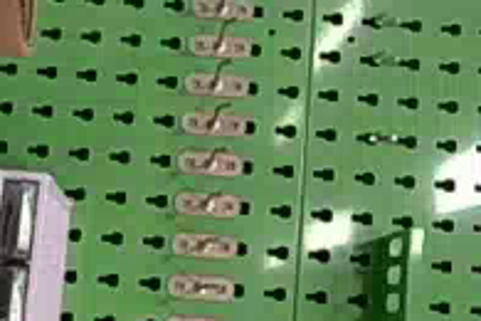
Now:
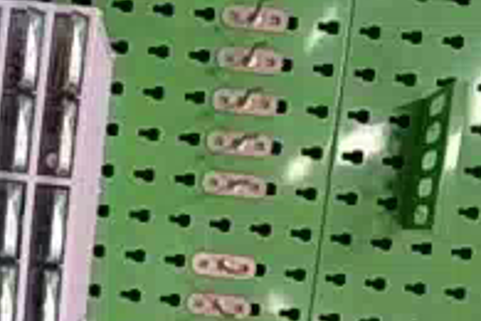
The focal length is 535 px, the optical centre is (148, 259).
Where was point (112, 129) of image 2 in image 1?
[70, 277]
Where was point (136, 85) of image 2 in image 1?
[94, 231]
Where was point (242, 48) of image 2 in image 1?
[200, 193]
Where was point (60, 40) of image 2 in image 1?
[9, 207]
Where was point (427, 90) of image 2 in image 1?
[385, 229]
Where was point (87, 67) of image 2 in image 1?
[38, 230]
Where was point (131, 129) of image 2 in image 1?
[90, 276]
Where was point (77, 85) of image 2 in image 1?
[27, 250]
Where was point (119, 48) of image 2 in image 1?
[76, 195]
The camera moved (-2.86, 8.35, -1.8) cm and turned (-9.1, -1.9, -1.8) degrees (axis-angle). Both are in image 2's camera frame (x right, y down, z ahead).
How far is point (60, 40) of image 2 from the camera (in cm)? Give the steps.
Same point in image 1: (9, 207)
Lens distortion: small
With the camera's turn undone = (9, 207) rotated by (9.1, 1.9, 1.8) degrees = (27, 116)
Disparity in y = 116 - 40 = 76 px
Pixels from centre = 116 - 259 = -143 px
Depth = (focal length · move down - pixels from centre · move ahead) / disparity = (535 · 8.35 - (-143) · (-1.8)) / 76 = (4467.25 - 257.4) / 76 = 4209.85 / 76 = 55.4 cm
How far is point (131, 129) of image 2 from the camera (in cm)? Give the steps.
Same point in image 1: (90, 276)
Lens distortion: small
With the camera's turn undone = (90, 276) rotated by (9.1, 1.9, 1.8) degrees = (108, 189)
Disparity in y = 189 - 129 = 60 px
Pixels from centre = 189 - 259 = -70 px
Depth = (focal length · move down - pixels from centre · move ahead) / disparity = (535 · 8.35 - (-70) · (-1.8)) / 60 = (4467.25 - 126) / 60 = 4341.25 / 60 = 72.4 cm
